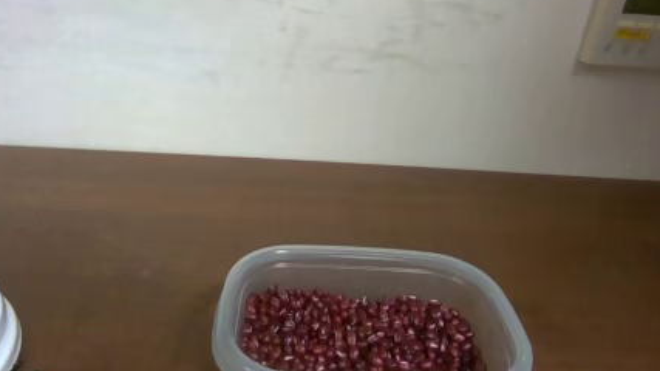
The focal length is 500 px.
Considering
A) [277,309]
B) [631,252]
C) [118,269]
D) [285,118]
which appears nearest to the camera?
[277,309]

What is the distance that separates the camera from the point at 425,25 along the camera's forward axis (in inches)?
22.49

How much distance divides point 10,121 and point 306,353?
522 mm

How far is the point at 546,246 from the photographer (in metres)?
0.494

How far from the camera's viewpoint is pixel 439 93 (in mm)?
607

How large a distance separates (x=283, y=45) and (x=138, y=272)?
30.5 centimetres

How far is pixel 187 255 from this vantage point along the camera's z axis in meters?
0.424

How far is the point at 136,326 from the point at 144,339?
15mm

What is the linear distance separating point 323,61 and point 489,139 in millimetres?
226

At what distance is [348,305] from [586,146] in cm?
47.3

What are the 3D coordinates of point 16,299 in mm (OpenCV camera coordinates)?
(-233, 84, 353)

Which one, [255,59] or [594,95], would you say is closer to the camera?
[255,59]

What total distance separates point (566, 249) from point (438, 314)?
0.802 ft

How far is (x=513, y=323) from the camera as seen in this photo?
10.55 inches

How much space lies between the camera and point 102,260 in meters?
0.405

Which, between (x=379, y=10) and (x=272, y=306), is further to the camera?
(x=379, y=10)

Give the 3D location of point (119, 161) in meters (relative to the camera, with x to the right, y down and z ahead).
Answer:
(-0.251, -0.028, 0.586)

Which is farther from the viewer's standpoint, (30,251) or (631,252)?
(631,252)

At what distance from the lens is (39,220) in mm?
454

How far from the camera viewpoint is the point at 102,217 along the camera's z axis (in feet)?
1.541

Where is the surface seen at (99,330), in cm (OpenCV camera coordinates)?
(-16.0, 10.0, 33.3)

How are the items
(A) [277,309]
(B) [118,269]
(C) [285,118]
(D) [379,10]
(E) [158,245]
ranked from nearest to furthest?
(A) [277,309]
(B) [118,269]
(E) [158,245]
(D) [379,10]
(C) [285,118]

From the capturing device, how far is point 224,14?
553 millimetres
